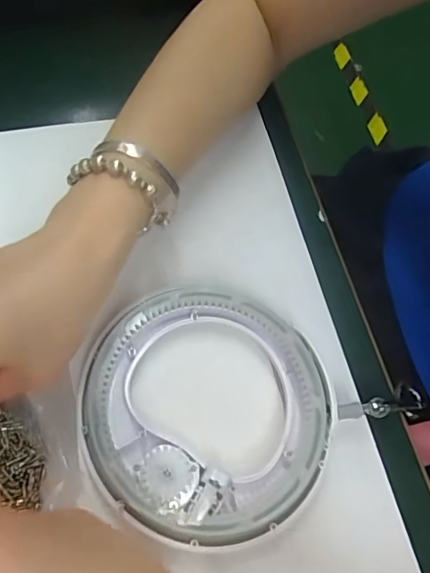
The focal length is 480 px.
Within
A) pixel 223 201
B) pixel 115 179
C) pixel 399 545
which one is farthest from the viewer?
pixel 223 201

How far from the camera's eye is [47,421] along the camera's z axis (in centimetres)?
25.0

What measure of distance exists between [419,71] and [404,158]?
0.276ft

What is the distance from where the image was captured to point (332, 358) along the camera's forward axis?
1.025ft

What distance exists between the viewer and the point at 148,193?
9.12 inches

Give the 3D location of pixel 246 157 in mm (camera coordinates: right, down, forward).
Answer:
(19, -88, 323)

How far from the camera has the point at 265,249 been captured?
1.098 feet

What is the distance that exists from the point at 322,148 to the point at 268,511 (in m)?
0.360

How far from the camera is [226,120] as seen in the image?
11.20 inches

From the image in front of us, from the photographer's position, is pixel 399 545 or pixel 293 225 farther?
pixel 293 225

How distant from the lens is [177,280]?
323 millimetres

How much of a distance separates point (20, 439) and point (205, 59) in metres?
0.234

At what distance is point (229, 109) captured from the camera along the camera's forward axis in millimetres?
285

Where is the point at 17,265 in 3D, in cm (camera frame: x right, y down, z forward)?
(-8.9, -1.0, 20.4)

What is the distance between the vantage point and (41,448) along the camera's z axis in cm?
24.5

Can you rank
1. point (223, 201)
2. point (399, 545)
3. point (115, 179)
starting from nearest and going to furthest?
point (115, 179), point (399, 545), point (223, 201)

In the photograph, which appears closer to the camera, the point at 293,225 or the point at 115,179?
the point at 115,179

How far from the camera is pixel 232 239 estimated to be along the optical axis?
333mm

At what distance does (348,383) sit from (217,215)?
0.133 meters

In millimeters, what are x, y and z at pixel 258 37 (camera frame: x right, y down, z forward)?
(24, -148, 279)

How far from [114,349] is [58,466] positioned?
0.064 metres

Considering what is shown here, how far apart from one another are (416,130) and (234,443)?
14.54 inches
